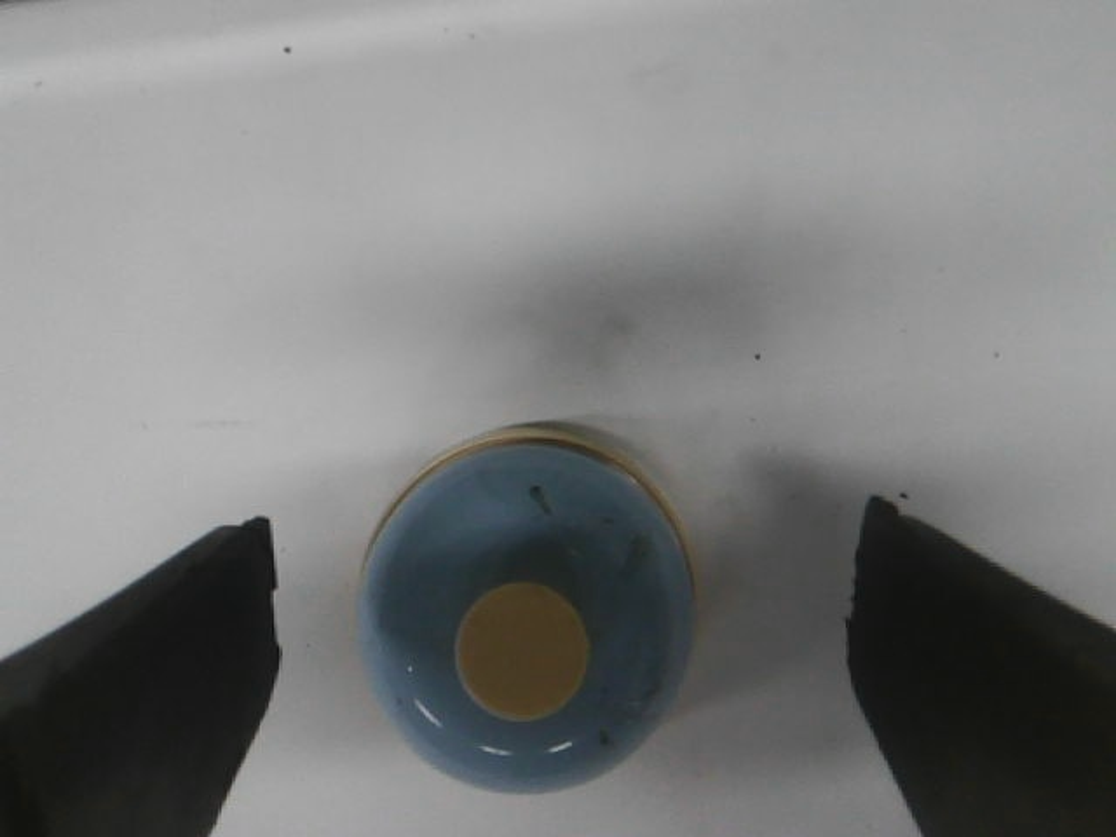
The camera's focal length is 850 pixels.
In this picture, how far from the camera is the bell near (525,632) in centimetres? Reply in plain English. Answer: The depth of the bell near (525,632) is 13.3cm.
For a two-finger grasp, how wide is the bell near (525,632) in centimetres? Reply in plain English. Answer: Measured across, the bell near (525,632) comes to 5.6cm.
